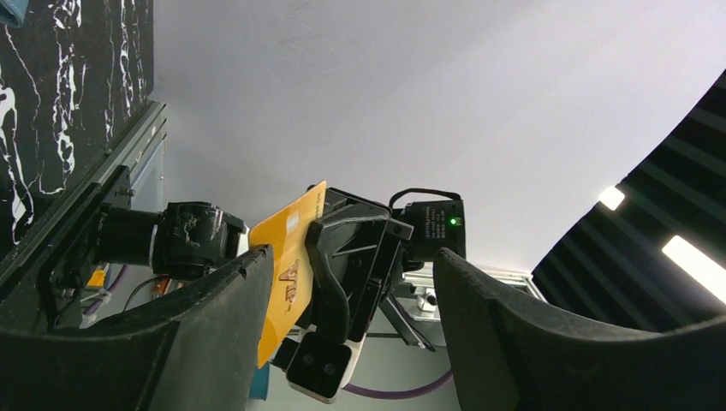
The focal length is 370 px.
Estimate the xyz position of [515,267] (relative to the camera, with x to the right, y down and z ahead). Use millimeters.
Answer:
(425, 156, 983)

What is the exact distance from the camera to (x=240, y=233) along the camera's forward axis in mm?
448

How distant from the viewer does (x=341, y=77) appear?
61.4 cm

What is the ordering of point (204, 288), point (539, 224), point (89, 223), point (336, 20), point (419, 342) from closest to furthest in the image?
point (204, 288)
point (89, 223)
point (336, 20)
point (419, 342)
point (539, 224)

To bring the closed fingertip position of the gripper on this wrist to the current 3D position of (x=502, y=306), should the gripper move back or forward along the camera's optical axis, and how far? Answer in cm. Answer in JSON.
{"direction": "back", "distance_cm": 6.6}

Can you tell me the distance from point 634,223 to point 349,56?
234.2 centimetres

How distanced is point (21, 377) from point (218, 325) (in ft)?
0.17

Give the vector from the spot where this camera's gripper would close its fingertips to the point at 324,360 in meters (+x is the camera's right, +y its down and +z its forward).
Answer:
(-0.022, 0.097, 0.132)

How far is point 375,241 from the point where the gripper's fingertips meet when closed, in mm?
99

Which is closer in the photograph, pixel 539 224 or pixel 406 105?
pixel 406 105

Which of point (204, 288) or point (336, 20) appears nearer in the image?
point (204, 288)

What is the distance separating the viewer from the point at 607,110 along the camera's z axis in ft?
2.34

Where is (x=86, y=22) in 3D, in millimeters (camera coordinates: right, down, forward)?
(-238, -165, 323)

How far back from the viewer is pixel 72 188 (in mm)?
342

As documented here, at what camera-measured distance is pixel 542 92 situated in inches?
26.57

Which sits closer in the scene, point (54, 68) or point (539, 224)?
point (54, 68)

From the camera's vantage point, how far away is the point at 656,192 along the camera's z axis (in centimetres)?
211.3

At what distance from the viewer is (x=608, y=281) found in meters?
2.27

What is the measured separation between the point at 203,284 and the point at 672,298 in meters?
2.59

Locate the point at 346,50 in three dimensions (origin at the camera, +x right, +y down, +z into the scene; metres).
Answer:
(-0.016, -0.253, 0.590)

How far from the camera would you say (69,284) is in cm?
34.9

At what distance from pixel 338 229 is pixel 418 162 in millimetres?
559

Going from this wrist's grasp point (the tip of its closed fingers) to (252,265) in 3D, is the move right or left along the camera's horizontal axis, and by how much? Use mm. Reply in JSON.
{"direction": "left", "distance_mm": 32}

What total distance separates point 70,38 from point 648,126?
94.2 cm

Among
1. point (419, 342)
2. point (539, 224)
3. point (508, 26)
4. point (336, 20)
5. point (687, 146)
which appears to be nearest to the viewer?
point (336, 20)

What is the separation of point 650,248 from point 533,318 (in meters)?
2.61

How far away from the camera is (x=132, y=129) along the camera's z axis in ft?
1.65
